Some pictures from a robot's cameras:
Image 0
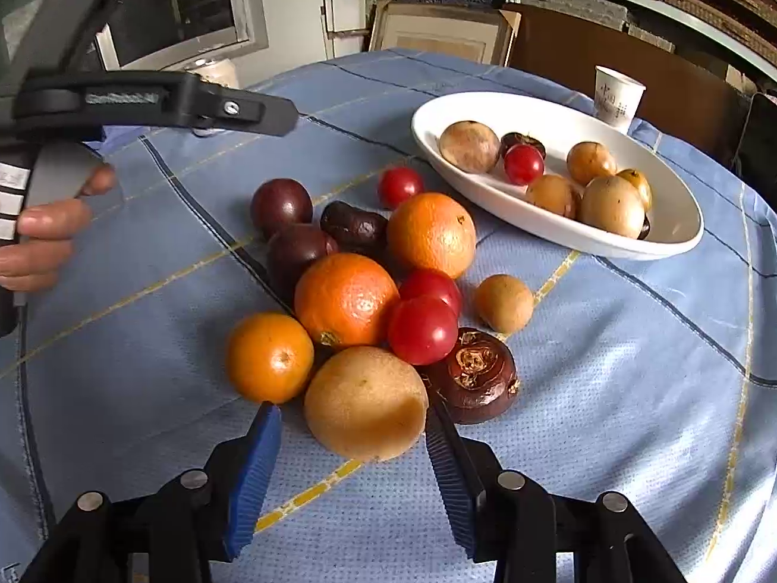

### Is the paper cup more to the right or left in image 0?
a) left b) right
b

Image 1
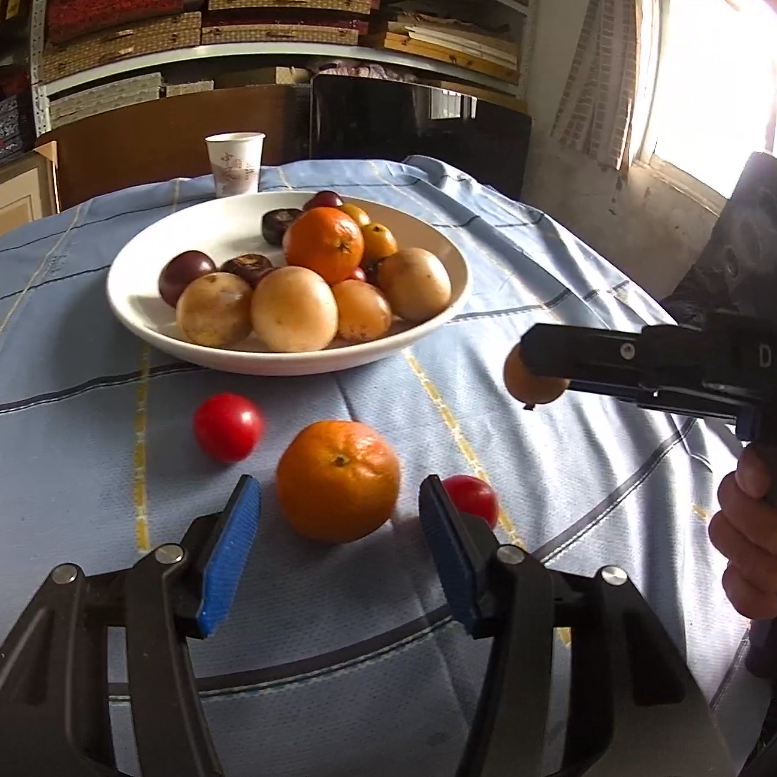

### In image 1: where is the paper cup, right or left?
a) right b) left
b

